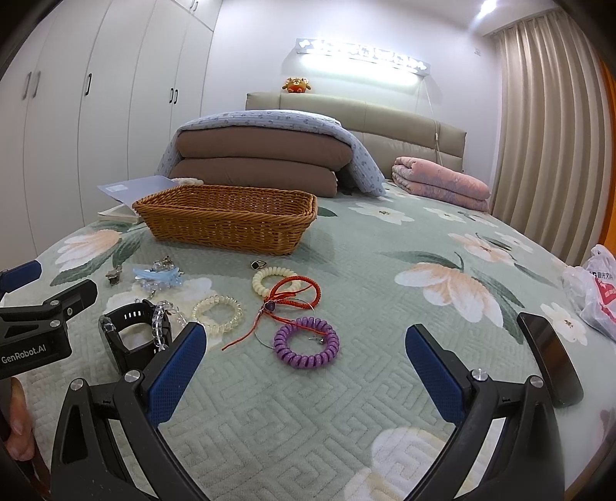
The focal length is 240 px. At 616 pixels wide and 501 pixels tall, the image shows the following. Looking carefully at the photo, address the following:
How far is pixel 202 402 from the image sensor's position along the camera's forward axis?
12.5 centimetres

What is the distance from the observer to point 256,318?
8.29 inches

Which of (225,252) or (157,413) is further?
(225,252)

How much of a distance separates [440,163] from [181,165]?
1.866 meters

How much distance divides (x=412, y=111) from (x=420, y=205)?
133.6 cm

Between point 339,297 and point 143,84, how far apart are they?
1732 mm

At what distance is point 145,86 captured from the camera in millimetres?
965

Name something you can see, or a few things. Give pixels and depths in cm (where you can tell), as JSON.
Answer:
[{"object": "purple coil hair tie", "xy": [306, 343]}, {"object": "red cord bracelet", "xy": [288, 297]}, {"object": "basket", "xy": [227, 223], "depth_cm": 29.2}]

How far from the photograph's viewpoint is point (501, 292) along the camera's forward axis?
294mm

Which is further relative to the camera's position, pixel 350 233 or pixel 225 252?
pixel 350 233

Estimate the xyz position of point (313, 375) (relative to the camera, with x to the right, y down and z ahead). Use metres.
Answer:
(0.005, 0.089, 0.162)

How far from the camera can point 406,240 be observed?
1.493 ft

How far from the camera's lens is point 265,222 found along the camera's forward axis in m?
0.286

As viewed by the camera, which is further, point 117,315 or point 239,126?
point 239,126

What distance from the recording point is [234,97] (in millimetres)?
1704

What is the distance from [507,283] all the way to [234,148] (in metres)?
0.847

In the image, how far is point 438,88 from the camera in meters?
1.488

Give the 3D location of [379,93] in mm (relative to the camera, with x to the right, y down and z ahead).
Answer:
(624, -1402, 1608)
